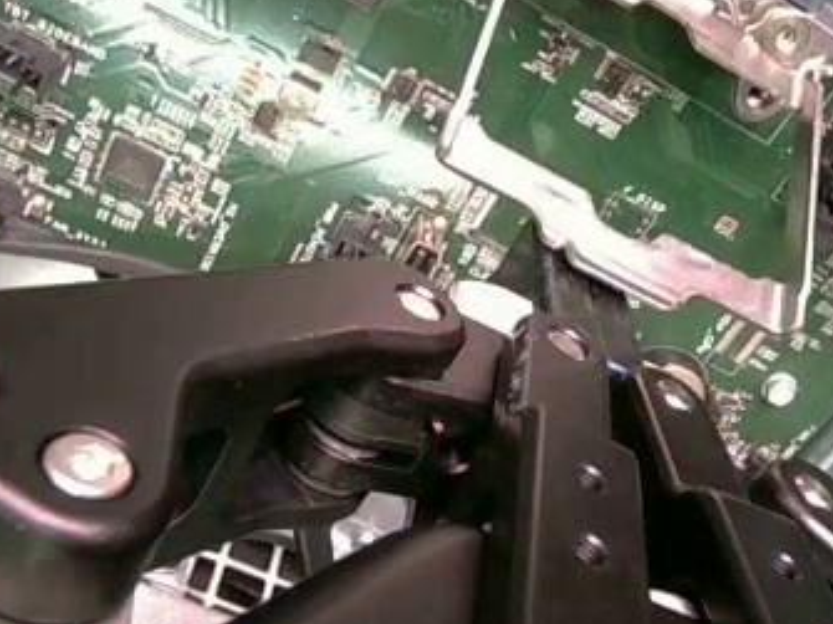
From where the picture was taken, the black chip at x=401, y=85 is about 18.8 centimeters away.
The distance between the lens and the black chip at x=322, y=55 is 18.4 centimeters.
